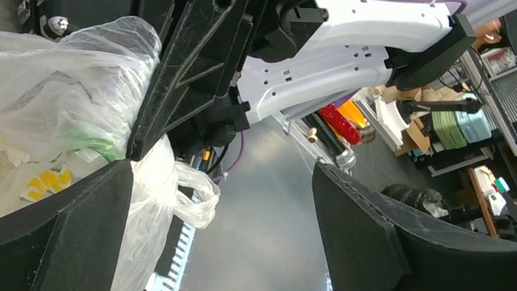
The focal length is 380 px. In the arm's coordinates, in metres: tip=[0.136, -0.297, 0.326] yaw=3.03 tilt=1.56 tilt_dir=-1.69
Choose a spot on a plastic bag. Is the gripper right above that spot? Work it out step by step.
Plastic bag: at (161, 173)
Going straight down, the gripper lands at: (152, 204)
Error right in the image ≈ 0.000 m
Error up in the image ≈ 0.015 m
Image right, in the arm's axes = (cos(yaw), sin(yaw)) = (cos(3.03), sin(3.03)) = (-0.994, 0.111)
Image up, in the arm's axes = (-sin(yaw), cos(yaw)) = (-0.111, -0.994)
Move = error right * image right + error up * image up = 0.000 * (-0.994, 0.111) + 0.015 * (-0.111, -0.994) = (-0.002, -0.015) m
Target = tip + move = (0.136, -0.297) + (-0.002, -0.015) = (0.134, -0.312) m
Distance to move = sqrt((-0.002)^2 + (-0.015)^2) = 0.015 m
Lined up (within 0.02 m)? 0.015 < 0.02, so yes
